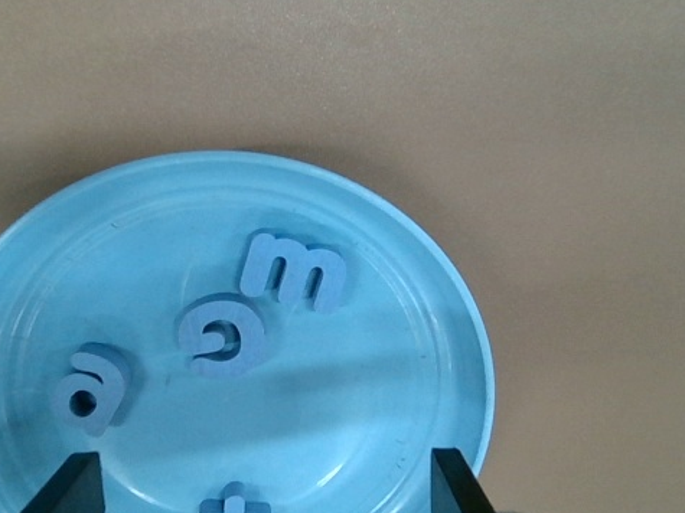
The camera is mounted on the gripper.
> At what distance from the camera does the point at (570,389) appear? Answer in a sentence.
The point at (570,389) sits about 24.2 cm away.
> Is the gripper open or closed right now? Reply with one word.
Open
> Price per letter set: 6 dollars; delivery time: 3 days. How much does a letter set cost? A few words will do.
6 dollars
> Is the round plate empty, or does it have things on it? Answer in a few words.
It has letters on it
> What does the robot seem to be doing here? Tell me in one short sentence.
It seems to be picking up or placing foam-like letters on a plate.
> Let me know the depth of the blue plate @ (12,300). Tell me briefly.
Roughly 18.1 cm.
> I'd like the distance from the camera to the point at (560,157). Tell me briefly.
About 21.3 cm from the camera.
